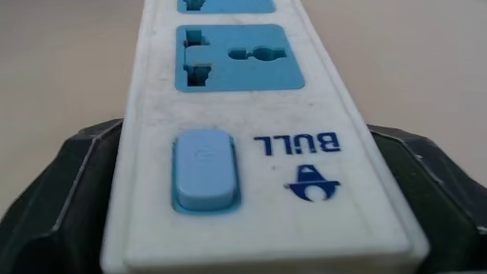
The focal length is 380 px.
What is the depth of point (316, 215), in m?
0.063
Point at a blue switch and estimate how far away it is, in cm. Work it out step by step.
Location: (204, 172)
Endpoints: (201, 130), (206, 211)
Size in pixels = √((206 − 201)² + (211 − 130)²) = 81 px
True size ≈ 1.5 cm
Distance = focal length × true size / size in pixels = 380 × 1.5 / 81 = 7.0 cm
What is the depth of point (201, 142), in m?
0.070
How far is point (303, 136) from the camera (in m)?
0.075
